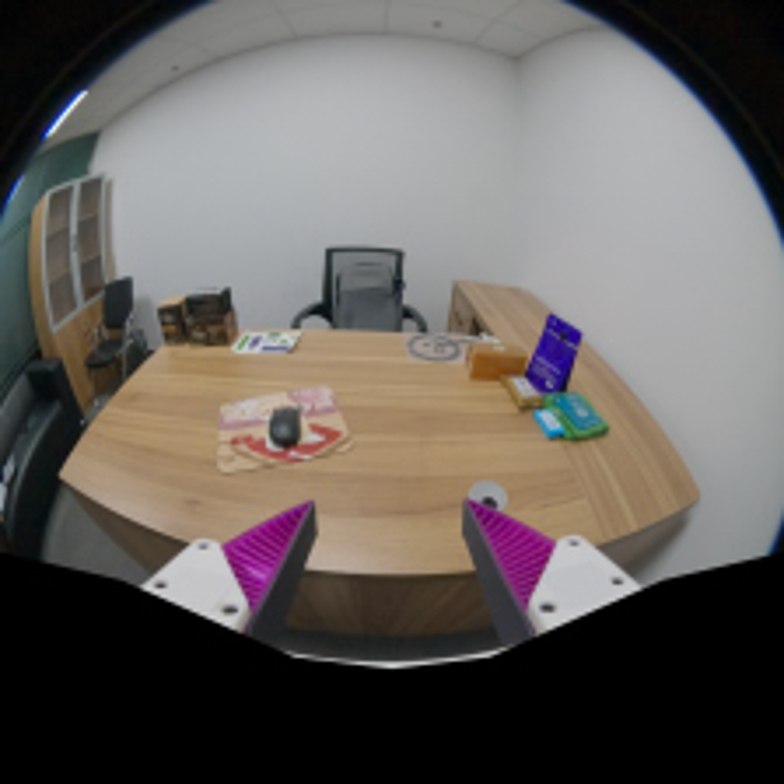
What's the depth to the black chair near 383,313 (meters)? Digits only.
1.449
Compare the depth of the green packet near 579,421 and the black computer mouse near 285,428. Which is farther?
green packet
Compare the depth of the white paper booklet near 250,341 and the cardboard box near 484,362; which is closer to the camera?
cardboard box
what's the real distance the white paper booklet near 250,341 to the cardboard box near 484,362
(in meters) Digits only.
0.690
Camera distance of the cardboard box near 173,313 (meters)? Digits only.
0.760
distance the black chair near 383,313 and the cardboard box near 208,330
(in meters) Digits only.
0.851
